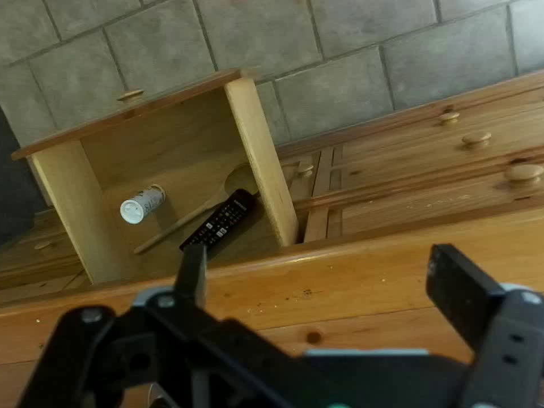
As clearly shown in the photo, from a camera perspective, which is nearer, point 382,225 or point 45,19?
point 382,225

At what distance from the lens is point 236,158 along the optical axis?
68.9 cm

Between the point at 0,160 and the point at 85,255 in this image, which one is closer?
the point at 85,255

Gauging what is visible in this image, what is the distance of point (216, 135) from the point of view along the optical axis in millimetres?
680

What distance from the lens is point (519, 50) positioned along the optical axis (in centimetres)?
109.6

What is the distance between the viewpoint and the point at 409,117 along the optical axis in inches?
41.82

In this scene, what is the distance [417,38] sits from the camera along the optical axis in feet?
3.677

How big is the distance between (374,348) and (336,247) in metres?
0.133

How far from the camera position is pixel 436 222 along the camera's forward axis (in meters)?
0.431

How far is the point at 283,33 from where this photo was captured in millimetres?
1165

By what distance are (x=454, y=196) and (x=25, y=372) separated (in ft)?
2.192

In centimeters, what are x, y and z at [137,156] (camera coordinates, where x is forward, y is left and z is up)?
(71.8, 23.7, 8.4)

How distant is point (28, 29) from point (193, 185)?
0.994 m

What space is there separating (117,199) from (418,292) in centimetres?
54.7

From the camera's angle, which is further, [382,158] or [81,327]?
[382,158]

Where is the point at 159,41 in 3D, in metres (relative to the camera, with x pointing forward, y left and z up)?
(1.225, 0.337, 0.487)

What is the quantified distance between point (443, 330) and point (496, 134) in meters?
0.439

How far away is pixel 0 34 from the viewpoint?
1295mm

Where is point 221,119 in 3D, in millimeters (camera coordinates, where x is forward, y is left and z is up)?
(668, 83, 136)

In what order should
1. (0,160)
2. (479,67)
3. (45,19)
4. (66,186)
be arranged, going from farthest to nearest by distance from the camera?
(0,160)
(45,19)
(479,67)
(66,186)

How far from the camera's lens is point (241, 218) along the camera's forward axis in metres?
0.707

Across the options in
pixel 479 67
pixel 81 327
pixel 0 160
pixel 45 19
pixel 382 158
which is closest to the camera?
pixel 81 327

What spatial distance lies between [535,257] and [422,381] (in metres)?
0.384
